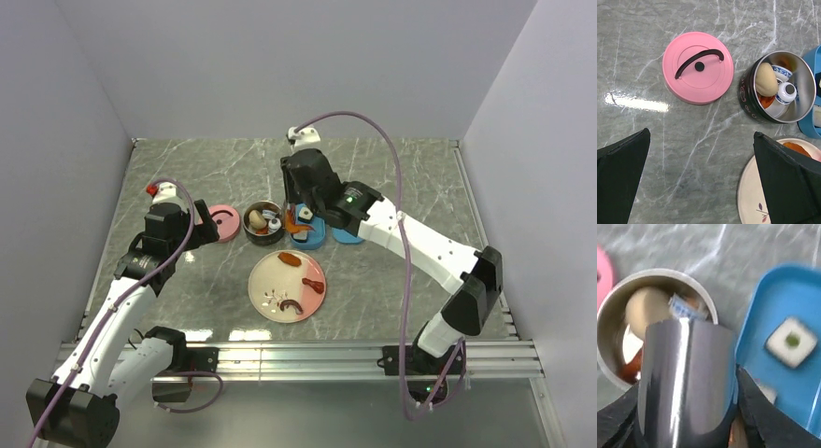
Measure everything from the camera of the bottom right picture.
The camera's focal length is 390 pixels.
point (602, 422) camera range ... 9.3 centimeters.
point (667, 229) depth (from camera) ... 45.6 centimeters.
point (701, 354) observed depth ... 10.0 centimeters.
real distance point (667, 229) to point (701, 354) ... 38.2 centimeters.
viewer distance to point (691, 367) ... 9.9 centimeters.
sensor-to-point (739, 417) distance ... 10.1 centimeters.
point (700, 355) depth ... 10.0 centimeters.
